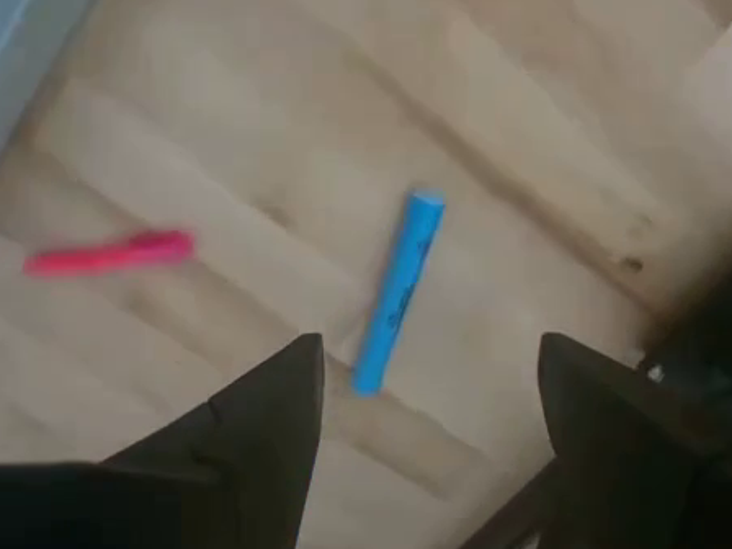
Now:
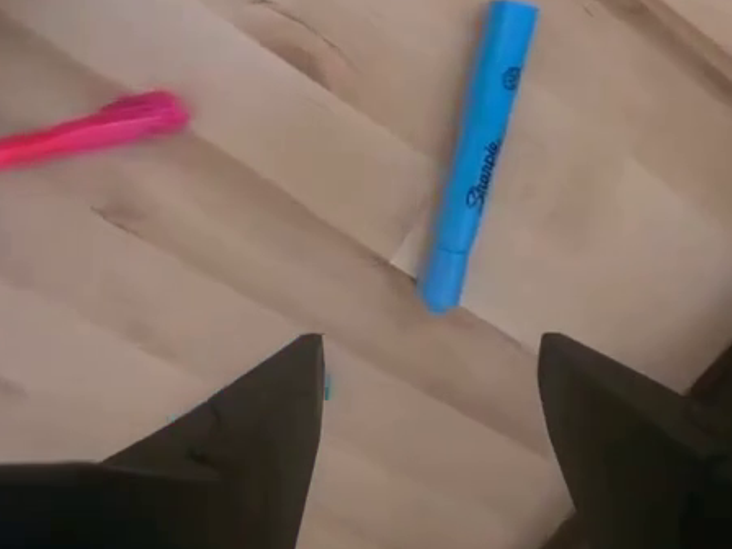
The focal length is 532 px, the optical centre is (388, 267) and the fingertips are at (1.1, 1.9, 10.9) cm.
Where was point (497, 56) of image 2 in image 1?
[413, 233]
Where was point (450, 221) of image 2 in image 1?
[376, 334]
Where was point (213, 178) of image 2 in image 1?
[209, 290]
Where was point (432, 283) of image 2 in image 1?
[362, 373]
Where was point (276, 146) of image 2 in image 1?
[257, 271]
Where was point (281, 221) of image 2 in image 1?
[257, 322]
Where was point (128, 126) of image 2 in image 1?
[150, 252]
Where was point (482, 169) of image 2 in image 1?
[400, 303]
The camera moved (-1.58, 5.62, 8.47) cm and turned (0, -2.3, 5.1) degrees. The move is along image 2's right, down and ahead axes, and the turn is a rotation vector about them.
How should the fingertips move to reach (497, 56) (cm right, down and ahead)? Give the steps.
In image 1: (413, 233)
Lens distortion: small
With the camera's turn undone = (413, 233) rotated by (0, 2.3, -5.1) degrees = (431, 230)
Disparity in y = 230 − 56 = 174 px
Pixels from centre = 230 − 267 = -37 px
Depth = (focal length × move down − pixels from centre × move ahead) / disparity = (532 × 5.62 − (-37) × 8.47) / 174 = (2989.84 − (-313.39)) / 174 = 3303.23 / 174 = 19.0 cm
Right of the camera = (x − centre x) × depth / focal length = (497 − 388) × 19.0 / 532 = 3.9 cm
Down from the camera = (y − centre y) × depth / focal length = (56 − 267) × 19.0 / 532 = -7.5 cm
From the fingertips = (right, down, depth) − fingertips = (3.9, -7.5, 19.0) − (1.1, 1.9, 10.9) = (2.8, -9.4, 8.1) cm
Between the fingers? no
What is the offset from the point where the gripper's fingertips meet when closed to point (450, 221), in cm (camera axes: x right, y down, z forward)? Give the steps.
In image 1: (376, 334)
Lens distortion: small
With the camera's turn undone = (376, 334) rotated by (0, 2.3, -5.1) degrees = (403, 334)
Disparity in y = 334 − 221 = 113 px
Pixels from centre = 334 − 267 = 67 px
Depth = (focal length × move down − pixels from centre × move ahead) / disparity = (532 × 5.62 − 67 × 8.47) / 113 = (2989.84 − 567.49) / 113 = 2422.35 / 113 = 21.4 cm
Right of the camera = (x − centre x) × depth / focal length = (450 − 388) × 21.4 / 532 = 2.5 cm
Down from the camera = (y − centre y) × depth / focal length = (221 − 267) × 21.4 / 532 = -1.9 cm
From the fingertips = (right, down, depth) − fingertips = (2.5, -1.9, 21.4) − (1.1, 1.9, 10.9) = (1.4, -3.8, 10.5) cm
Between the fingers? no
